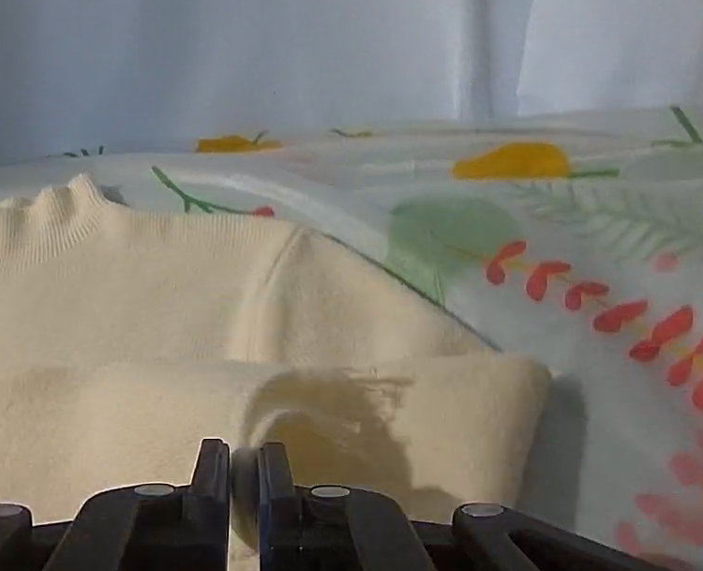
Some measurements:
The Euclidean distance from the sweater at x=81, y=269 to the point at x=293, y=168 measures twelve centimetres.
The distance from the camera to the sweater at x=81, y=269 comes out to twenty-nine centimetres.
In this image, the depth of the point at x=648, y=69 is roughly thirty-eight centimetres.
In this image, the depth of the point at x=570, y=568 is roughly eight centimetres.
